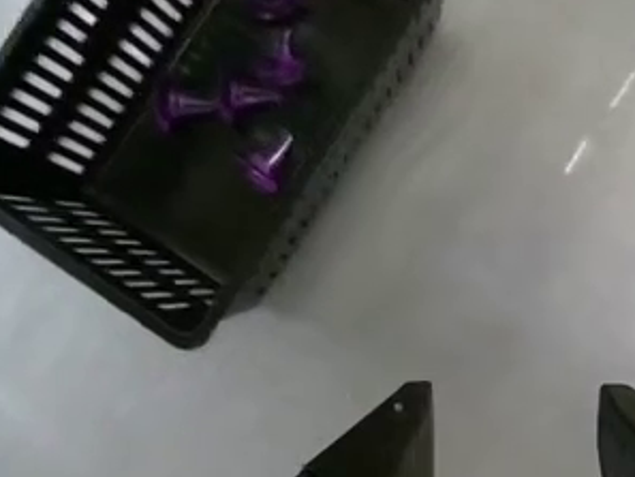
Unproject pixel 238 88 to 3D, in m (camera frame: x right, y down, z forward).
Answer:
(-0.028, -0.056, 0.278)

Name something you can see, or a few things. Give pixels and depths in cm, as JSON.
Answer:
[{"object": "black basket", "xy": [204, 105], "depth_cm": 28.1}]

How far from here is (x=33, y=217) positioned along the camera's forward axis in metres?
0.245

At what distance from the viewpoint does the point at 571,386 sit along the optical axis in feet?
0.730

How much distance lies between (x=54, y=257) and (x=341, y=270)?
3.61 inches

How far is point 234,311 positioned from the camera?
22.3 centimetres

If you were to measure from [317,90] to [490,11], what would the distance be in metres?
0.071

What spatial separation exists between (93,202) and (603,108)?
19.4 cm

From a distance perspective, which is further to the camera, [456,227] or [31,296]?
[31,296]

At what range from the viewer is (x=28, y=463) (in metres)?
0.282

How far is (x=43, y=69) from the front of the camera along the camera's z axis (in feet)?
0.844

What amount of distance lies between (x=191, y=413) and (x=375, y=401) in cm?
7.0

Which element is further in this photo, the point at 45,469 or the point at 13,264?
the point at 13,264

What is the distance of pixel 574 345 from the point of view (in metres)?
0.225

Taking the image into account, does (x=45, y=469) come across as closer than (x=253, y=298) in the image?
No

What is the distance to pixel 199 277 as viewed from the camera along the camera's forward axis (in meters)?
0.263

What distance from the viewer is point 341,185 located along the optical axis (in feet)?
0.862

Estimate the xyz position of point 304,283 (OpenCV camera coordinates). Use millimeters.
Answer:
(-4, 17, 260)
